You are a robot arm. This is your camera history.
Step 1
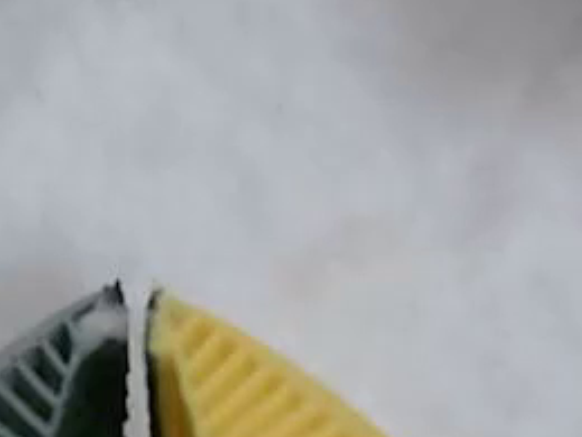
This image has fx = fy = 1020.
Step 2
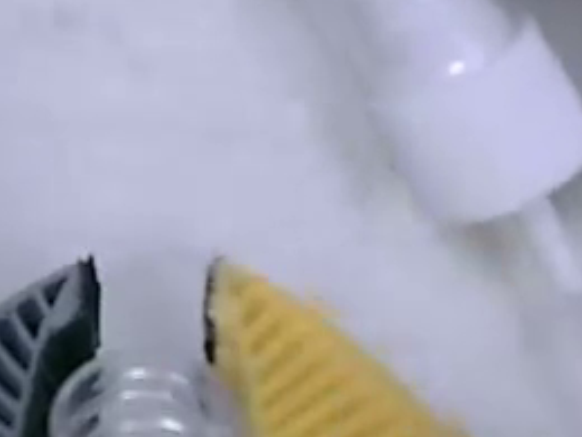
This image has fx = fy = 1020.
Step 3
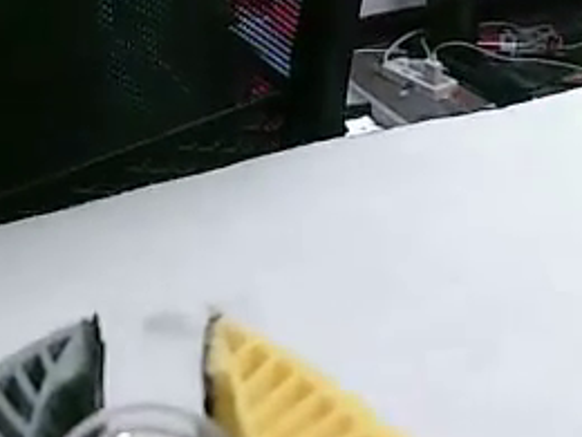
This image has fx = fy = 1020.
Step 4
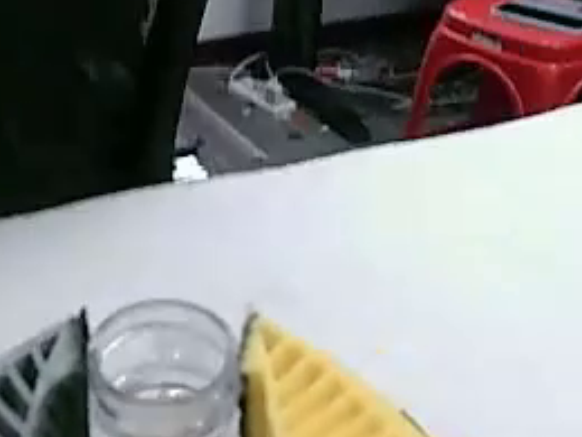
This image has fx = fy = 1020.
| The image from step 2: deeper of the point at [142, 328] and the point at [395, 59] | the point at [142, 328] |
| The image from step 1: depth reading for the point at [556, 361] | 7.6 inches |
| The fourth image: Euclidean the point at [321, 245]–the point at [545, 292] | 3.7 inches |
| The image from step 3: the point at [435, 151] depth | 14.4 inches |
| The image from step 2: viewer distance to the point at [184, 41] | 5.8 inches |
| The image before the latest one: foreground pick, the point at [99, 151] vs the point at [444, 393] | the point at [444, 393] |
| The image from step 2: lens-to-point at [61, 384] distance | 4.5 inches |
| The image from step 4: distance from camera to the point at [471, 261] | 17.7 inches |
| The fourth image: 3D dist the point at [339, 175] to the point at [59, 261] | 5.7 inches |
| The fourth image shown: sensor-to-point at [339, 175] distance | 19.0 inches |
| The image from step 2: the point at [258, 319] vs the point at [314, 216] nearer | the point at [258, 319] |
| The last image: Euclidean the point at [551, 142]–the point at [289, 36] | 61.5 inches |
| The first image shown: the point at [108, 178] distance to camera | 7.7 inches |
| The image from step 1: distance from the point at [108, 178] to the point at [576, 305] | 3.5 inches |
